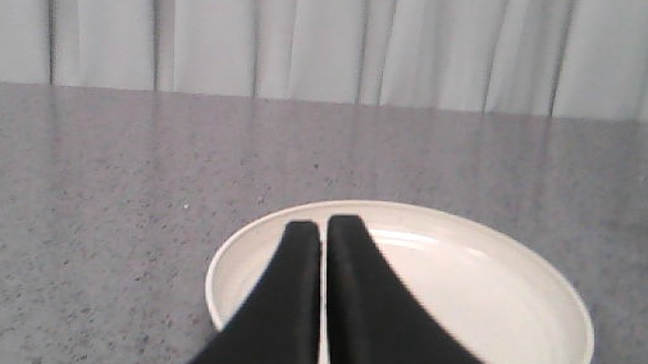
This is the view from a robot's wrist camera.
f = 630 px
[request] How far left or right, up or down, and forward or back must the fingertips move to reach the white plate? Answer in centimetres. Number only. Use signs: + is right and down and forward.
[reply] [10.3, 16.8, 20.0]
